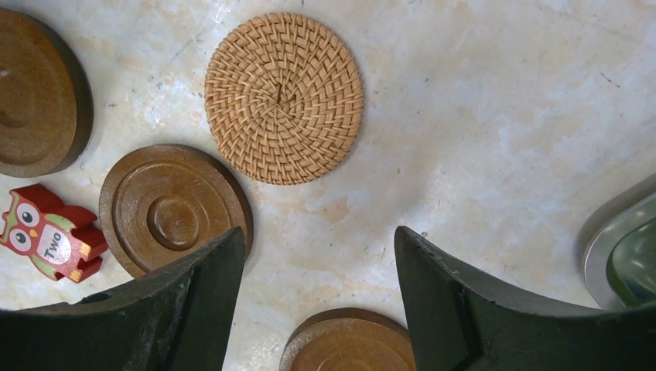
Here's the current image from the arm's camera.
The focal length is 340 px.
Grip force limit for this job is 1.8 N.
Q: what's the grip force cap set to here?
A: The grip force is capped at 1.8 N.
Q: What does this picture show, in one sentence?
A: It's a gripper camera view of a mottled light surface holding a woven round mat, brown wooden discs, a small owl figure and part of a grey container.
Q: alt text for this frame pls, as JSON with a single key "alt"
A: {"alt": "Black gripper fingers over a pale surface with a woven round mat, dark wooden discs and a painted owl"}
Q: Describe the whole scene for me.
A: Looking down on a pale, mottled surface, there's a round woven mat near the top and three round dark wooden pieces, two at the left and one at the bottom. A painted owl labelled TWO sits at the left, and a grey container with a green interior is cut off at the right edge. Two black gripper fingers reach in from the bottom corners.
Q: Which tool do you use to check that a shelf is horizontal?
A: A spirit level.
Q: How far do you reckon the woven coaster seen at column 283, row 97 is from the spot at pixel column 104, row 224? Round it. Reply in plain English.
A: A string stretched from the woven coaster seen at column 283, row 97 to the spot at pixel column 104, row 224 would measure 16 centimetres.
